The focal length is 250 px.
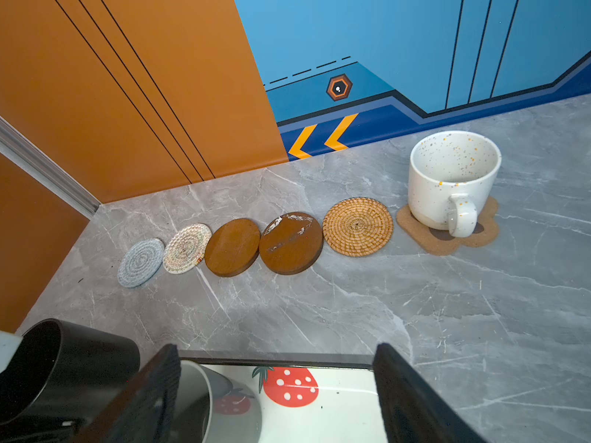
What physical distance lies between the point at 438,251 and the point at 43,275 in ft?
2.782

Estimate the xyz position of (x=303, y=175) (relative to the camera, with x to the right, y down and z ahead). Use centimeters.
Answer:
(1.3, -9.0, 51.6)

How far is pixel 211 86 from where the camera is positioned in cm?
46.4

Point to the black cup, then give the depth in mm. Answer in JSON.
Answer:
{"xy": [60, 375], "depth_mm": 219}

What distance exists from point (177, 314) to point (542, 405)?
1.460 ft

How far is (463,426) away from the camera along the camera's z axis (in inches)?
2.48

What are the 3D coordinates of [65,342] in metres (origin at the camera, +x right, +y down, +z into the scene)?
(-0.224, 0.110, 0.230)

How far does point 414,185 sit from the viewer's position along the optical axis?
1.072 feet

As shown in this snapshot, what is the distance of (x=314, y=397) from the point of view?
0.935 ft

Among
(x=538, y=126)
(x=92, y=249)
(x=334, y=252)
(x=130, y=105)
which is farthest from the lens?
(x=92, y=249)

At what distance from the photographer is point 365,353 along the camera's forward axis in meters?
0.301

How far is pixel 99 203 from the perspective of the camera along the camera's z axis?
0.718 meters

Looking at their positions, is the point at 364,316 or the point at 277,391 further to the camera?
the point at 364,316

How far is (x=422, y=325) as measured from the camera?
0.996 ft

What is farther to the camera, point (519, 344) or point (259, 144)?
point (259, 144)

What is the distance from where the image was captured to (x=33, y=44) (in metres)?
0.409

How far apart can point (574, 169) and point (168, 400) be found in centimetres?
52.6

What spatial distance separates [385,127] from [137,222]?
60.0 centimetres
